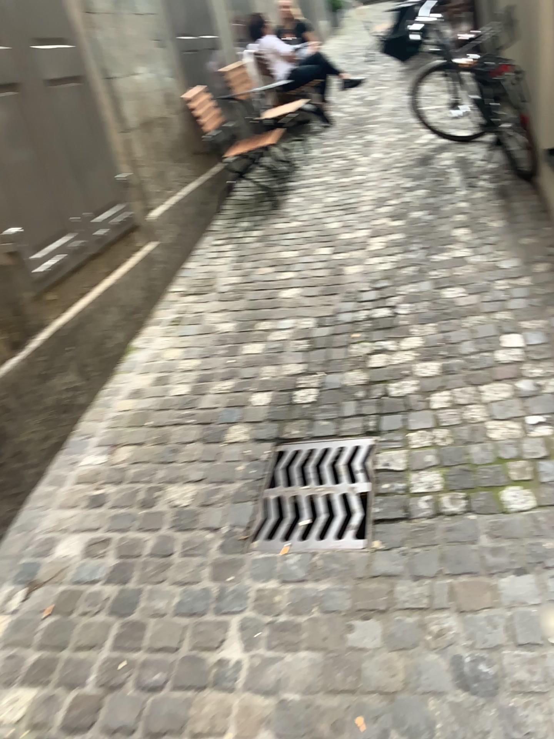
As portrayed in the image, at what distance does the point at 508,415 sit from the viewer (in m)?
2.09

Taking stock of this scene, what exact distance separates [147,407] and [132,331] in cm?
62

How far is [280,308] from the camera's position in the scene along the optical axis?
3248 millimetres

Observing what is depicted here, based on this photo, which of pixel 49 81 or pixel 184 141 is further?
pixel 184 141

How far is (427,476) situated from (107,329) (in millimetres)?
1677

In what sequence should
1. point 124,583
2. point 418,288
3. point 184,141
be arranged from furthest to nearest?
1. point 184,141
2. point 418,288
3. point 124,583

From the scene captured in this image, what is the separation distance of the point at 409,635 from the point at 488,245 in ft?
7.58

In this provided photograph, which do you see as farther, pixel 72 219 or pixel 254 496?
pixel 72 219

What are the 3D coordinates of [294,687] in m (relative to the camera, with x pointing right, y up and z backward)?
(0.05, -0.78, -1.48)

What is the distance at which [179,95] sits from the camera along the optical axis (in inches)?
169

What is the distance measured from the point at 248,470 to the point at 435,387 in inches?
30.9

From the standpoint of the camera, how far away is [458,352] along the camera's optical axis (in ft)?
8.20

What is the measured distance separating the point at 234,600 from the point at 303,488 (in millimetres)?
477

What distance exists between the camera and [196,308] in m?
3.43

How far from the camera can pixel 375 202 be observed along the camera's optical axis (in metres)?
4.30

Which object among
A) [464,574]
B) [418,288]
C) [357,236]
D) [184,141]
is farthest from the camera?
[184,141]

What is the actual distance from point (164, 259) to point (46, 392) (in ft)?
4.76

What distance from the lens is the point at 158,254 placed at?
11.7ft

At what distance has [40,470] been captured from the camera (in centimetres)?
235

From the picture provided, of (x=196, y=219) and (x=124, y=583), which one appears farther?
(x=196, y=219)

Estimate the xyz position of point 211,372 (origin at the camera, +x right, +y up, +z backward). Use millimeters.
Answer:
(-300, -50, -2836)

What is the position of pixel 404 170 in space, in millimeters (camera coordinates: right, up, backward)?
(995, 1481, -4754)

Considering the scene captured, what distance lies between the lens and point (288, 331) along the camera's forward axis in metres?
3.01
